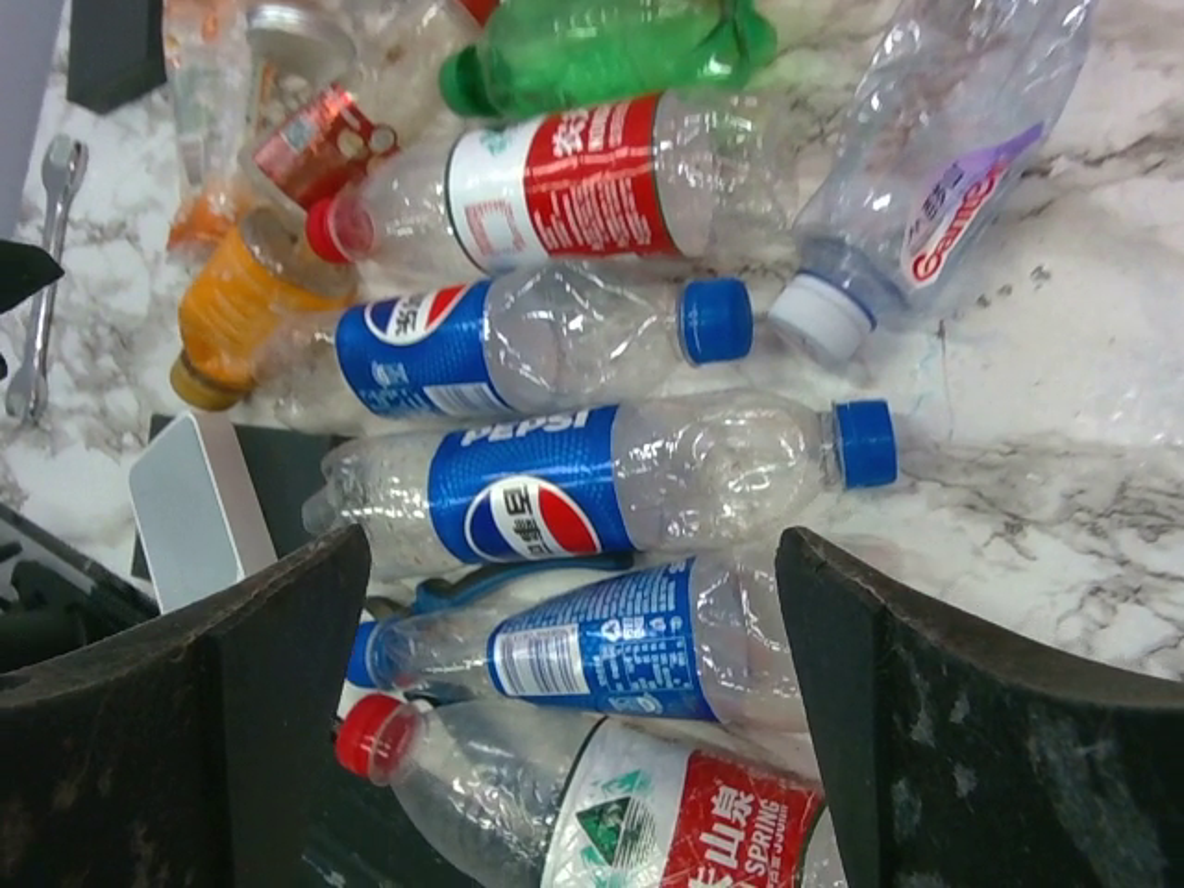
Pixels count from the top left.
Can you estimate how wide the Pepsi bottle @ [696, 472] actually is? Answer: The estimated width of the Pepsi bottle @ [696, 472] is 2.0 inches.
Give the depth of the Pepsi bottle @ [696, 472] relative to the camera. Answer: Along the camera's viewing axis, the Pepsi bottle @ [696, 472] is 10.0 inches out.
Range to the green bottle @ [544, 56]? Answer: The estimated depth of the green bottle @ [544, 56] from the camera is 11.4 inches.
